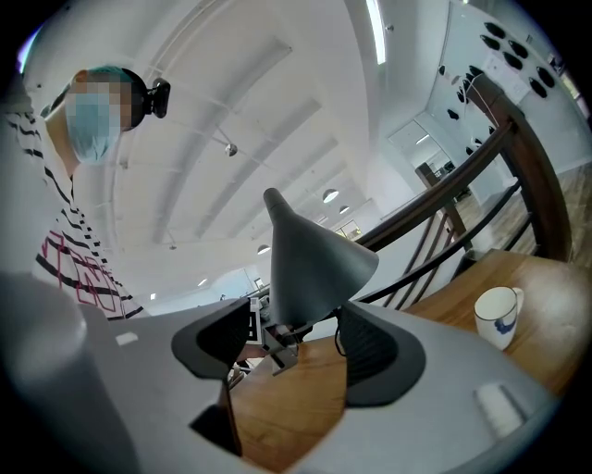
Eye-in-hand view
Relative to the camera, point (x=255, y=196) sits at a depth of 4.48 m.
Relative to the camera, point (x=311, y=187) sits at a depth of 5.31 m.
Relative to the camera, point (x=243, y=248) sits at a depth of 6.15 m.
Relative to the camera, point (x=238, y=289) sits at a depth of 6.90 m.
